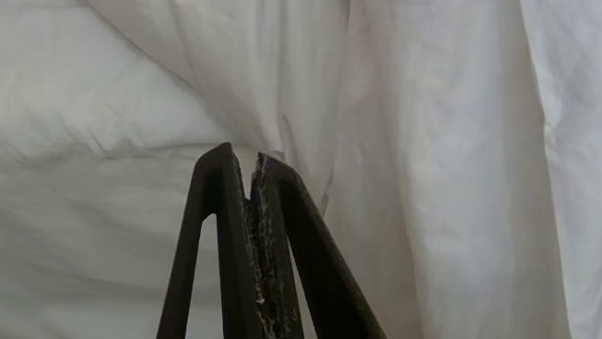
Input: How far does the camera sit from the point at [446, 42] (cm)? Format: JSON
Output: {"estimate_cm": 21.5}
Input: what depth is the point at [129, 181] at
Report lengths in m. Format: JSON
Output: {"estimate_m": 0.337}
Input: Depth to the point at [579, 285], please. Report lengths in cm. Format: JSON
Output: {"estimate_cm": 19.1}
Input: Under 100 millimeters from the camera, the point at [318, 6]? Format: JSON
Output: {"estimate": false}
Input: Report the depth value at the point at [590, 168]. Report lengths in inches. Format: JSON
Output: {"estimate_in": 7.6}
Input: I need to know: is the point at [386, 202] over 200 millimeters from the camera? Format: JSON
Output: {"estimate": true}
